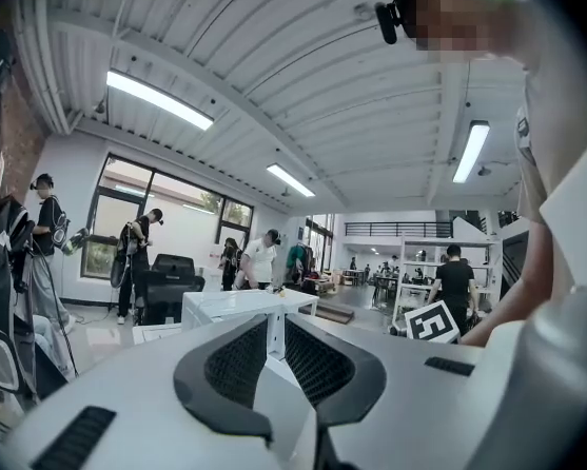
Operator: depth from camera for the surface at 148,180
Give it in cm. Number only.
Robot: 225.0
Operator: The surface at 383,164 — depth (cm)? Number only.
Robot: 242.5
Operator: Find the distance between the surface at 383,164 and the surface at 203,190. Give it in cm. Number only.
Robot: 366.0
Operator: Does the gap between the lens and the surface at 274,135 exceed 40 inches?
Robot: Yep.
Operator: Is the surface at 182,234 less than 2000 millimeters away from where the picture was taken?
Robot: Nope.
